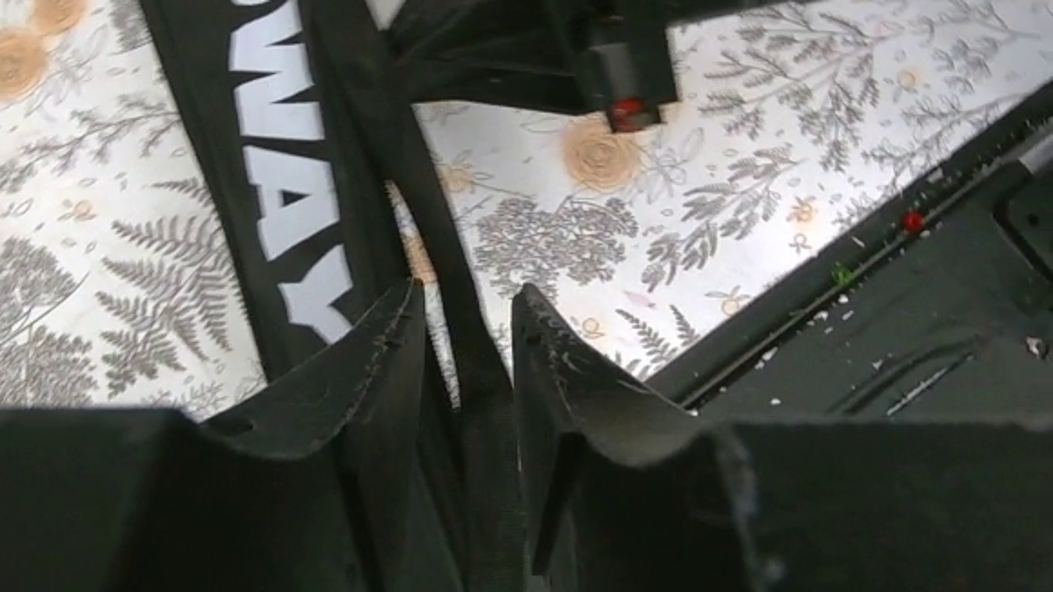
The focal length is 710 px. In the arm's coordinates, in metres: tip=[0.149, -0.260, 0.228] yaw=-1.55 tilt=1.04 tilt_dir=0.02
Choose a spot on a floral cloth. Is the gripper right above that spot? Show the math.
Floral cloth: at (62, 273)
Where the gripper would land: (466, 308)
Gap right in the image ≈ -0.213 m
Gap up in the image ≈ 0.020 m
Image right, in the arm's axes = (cos(yaw), sin(yaw)) = (cos(-1.55), sin(-1.55)) = (0.021, -1.000)
Image up, in the arm's axes = (-sin(yaw), cos(yaw)) = (1.000, 0.021)
Move = gap right * image right + gap up * image up = -0.213 * (0.021, -1.000) + 0.020 * (1.000, 0.021) = (0.016, 0.213) m
Goal = tip + move = (0.149, -0.260) + (0.016, 0.213) = (0.165, -0.047) m
Distance to move = sqrt(0.016^2 + 0.213^2) = 0.214 m
Lined up (within 0.02 m)? 0.214 >= 0.02, so no
